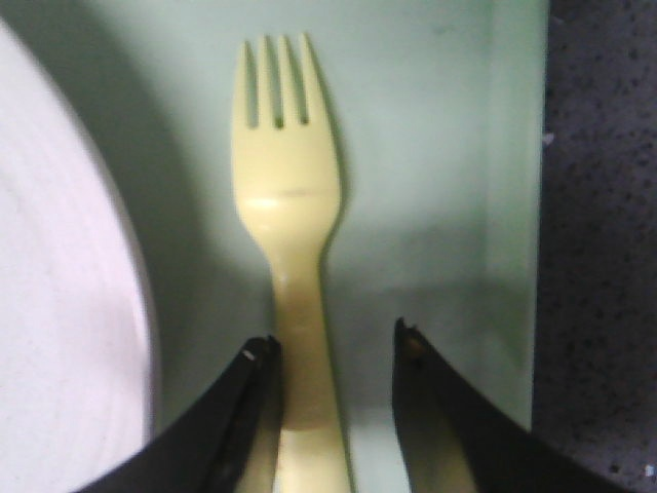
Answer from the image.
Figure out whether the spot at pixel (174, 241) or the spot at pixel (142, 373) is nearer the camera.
spot at pixel (142, 373)
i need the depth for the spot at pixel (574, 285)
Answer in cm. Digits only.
12.8
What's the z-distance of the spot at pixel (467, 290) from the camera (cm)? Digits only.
12.8
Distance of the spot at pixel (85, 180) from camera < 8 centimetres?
No
